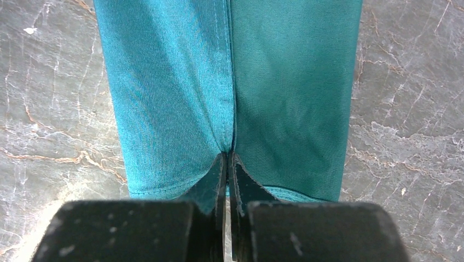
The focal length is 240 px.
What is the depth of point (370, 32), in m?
0.146
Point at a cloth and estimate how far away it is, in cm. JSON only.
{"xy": [229, 71], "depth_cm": 14.1}
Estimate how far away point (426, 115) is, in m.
0.160
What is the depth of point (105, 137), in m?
0.155
